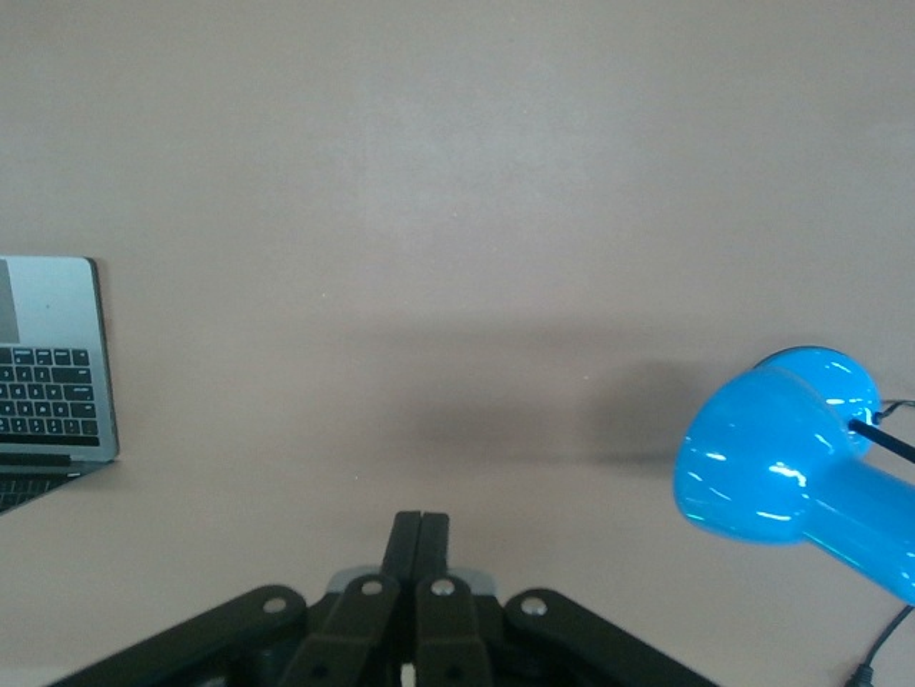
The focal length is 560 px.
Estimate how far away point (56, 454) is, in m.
0.574
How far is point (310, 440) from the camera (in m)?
0.570
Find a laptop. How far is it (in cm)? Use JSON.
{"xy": [59, 435], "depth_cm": 57.0}
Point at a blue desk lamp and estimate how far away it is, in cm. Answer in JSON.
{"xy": [769, 471], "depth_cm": 30.7}
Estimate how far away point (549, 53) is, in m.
0.488
